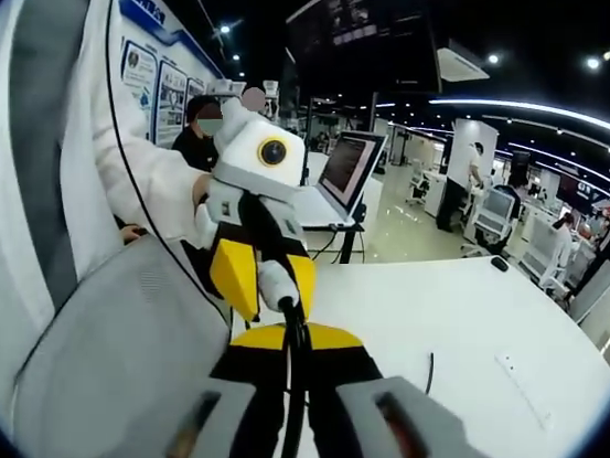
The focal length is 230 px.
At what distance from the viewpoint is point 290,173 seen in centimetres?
20.4

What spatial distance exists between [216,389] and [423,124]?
6.260 m

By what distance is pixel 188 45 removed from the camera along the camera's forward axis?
2.086m

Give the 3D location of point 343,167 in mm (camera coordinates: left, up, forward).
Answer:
(-121, 192, 701)

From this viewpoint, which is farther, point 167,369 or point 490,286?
point 490,286

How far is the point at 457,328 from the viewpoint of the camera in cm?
45.5

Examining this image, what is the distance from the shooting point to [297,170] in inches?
8.10

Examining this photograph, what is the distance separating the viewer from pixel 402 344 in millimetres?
417

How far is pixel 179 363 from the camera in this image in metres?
0.244

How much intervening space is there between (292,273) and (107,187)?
0.274m

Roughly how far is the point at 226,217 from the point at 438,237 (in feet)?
11.366

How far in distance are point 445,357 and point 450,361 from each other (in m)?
0.018

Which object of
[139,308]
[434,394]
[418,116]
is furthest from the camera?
[418,116]

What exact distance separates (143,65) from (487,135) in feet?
22.379

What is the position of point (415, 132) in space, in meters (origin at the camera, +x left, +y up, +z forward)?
(-2.744, 2.347, 4.941)

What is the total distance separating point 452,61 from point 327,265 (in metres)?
3.216

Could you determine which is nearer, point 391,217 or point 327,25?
point 327,25

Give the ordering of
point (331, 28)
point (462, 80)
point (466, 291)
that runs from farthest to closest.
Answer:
1. point (462, 80)
2. point (466, 291)
3. point (331, 28)

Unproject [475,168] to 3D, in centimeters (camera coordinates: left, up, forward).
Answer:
(-260.2, 89.1, 274.1)

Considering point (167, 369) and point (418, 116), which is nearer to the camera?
point (167, 369)

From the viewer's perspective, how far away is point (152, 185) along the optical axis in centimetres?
23.4

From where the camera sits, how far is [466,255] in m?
2.505

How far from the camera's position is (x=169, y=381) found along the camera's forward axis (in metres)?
0.210
